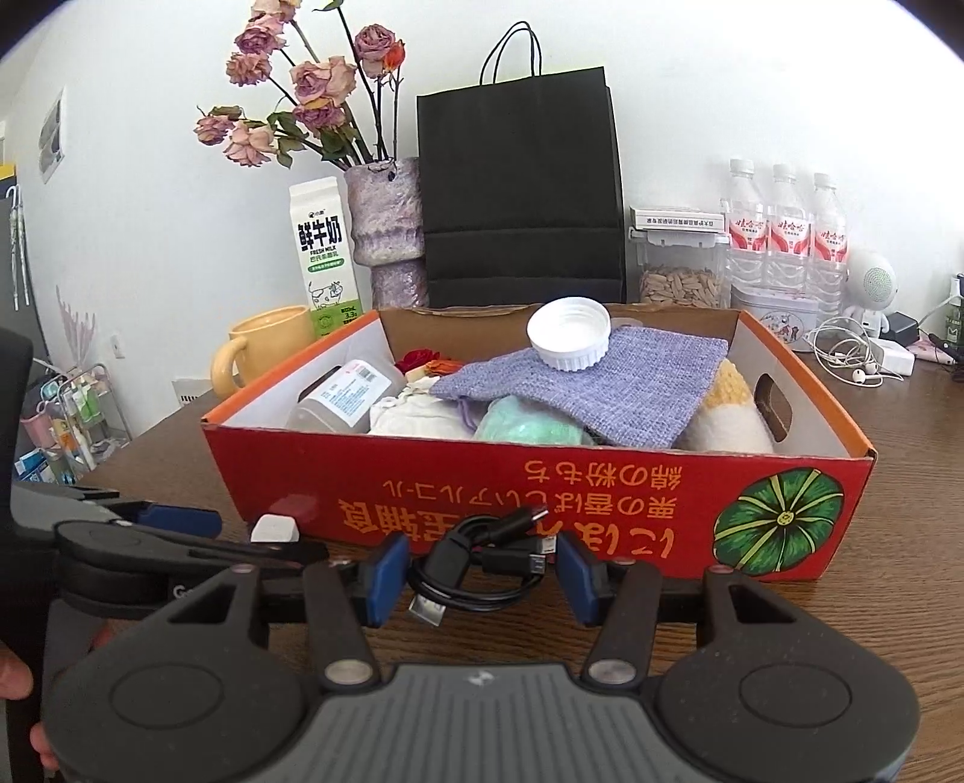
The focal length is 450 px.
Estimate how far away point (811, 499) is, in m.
0.14
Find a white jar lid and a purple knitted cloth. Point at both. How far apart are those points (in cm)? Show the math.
White jar lid: at (567, 330), depth ≈ 21.1 cm
Purple knitted cloth: at (647, 387), depth ≈ 19.8 cm
Gap across the image ≈ 4.6 cm
Depth gap = 21.1 − 19.8 = 1.3 cm
Straight-line distance = √(gap across the image² + depth gap²) = √(4.6² + 1.3²) = 4.8 cm
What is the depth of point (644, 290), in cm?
47.8
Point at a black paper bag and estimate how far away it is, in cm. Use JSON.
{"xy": [520, 161], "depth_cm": 45.9}
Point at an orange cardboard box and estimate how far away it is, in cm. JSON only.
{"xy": [768, 515], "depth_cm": 14.9}
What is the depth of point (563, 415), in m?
0.18
